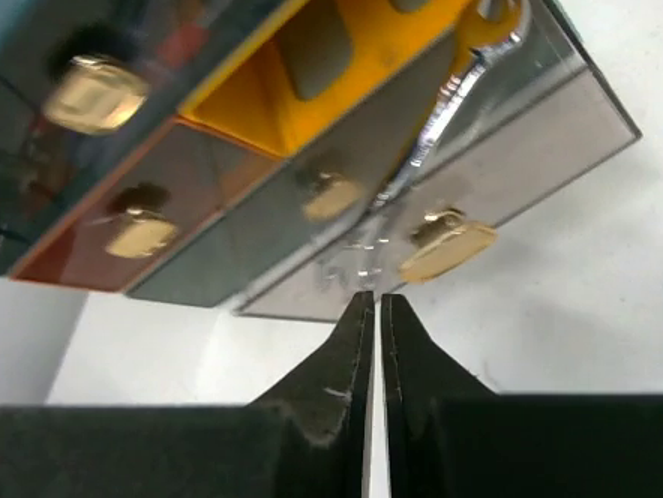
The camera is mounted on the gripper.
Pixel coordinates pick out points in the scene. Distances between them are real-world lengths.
* **spatial distance the spot at pixel (287, 240) to the spot at pixel (267, 93):** 11.1 centimetres
* **the spot at pixel (287, 240) distance from lens:** 40.9 centimetres
* **the spot at pixel (512, 321) compared to the spot at pixel (234, 236), nearer:** the spot at pixel (512, 321)
